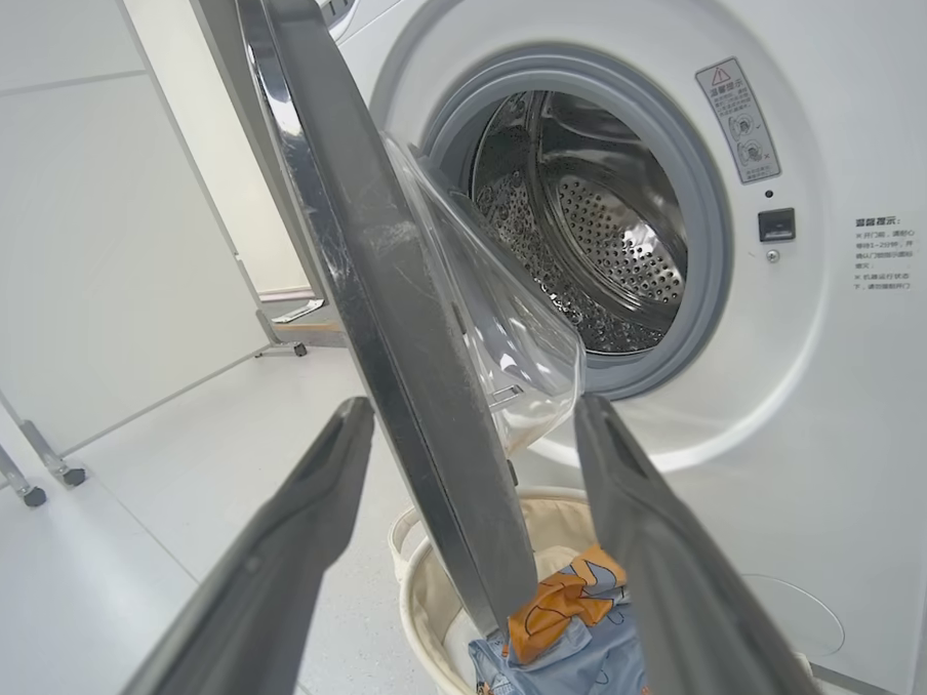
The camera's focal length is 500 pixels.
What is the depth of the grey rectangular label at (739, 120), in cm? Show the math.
Physical span: about 8.4 cm
Endpoints: (715, 65), (765, 178)
Apparent span = sqrt((765 - 715)^2 + (178 - 65)^2) = 124 px
Distance from the camera = focal length * physical span / apparent span = 500 * 8.4 / 124 = 33.9 cm
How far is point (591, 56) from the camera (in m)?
0.382
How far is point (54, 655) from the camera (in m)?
0.897
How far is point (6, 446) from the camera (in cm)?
163.0
